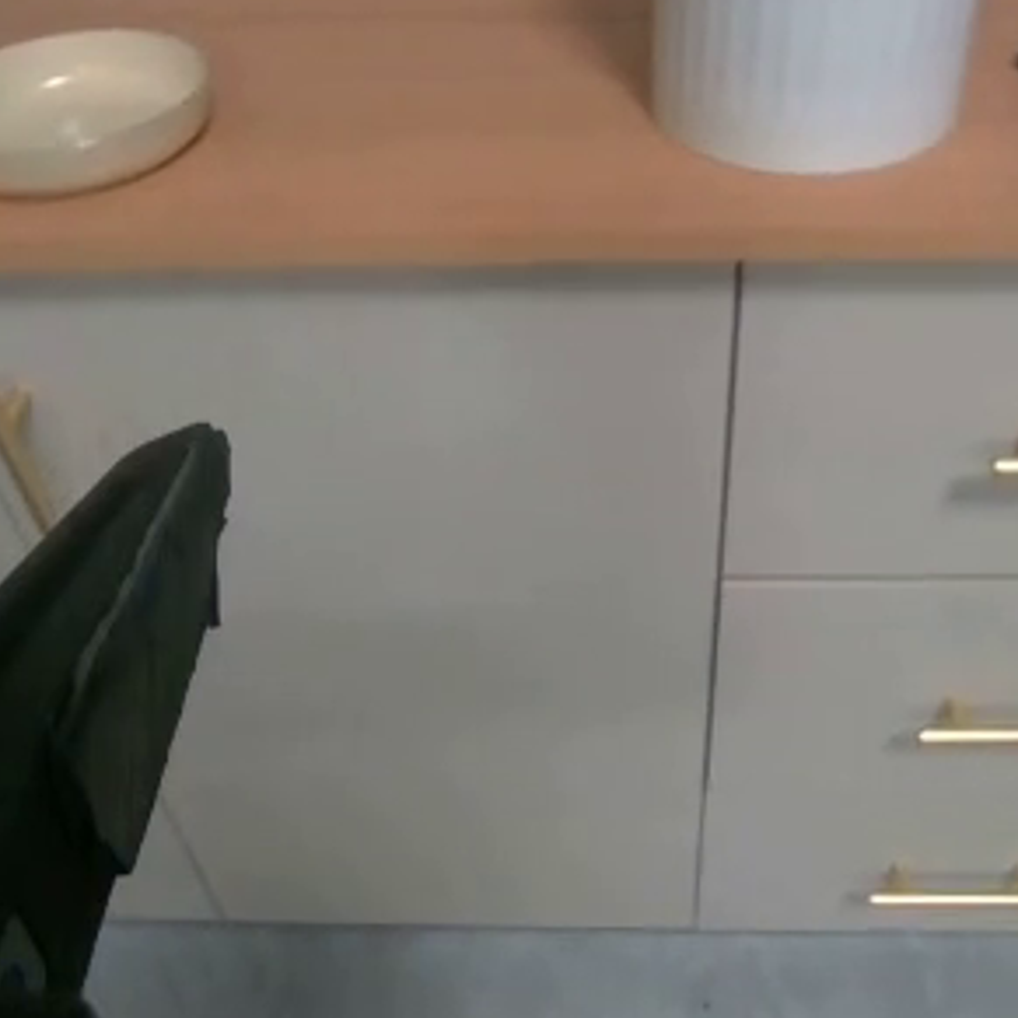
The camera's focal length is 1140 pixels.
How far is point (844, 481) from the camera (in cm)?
57.1
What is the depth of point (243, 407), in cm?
54.6
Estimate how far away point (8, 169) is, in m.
0.48
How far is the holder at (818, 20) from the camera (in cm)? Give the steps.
Physical size ~ 13.1 cm
Edges: (655, 20), (974, 20)
Size in the image = 974 - 655 = 319 px
Depth = focal length * physical size / size in the image = 1140 * 13.1 / 319 = 46.8 cm
